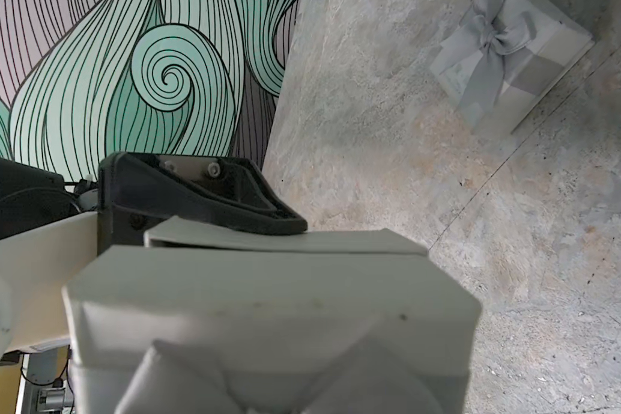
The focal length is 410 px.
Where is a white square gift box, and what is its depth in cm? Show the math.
Pixel: (514, 45)
Edge pixels: (460, 22), (545, 93)
Apparent size = √((545 − 460)² + (93 − 22)²) = 111 px
Real size ≈ 6.9 cm
Depth = focal length × real size ÷ apparent size = 410 × 6.9 ÷ 111 = 25.5 cm
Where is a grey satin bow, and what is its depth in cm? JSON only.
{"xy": [475, 38], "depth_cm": 26.9}
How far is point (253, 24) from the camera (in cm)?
70.4
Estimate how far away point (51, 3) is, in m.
0.62
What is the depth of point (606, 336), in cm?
21.9
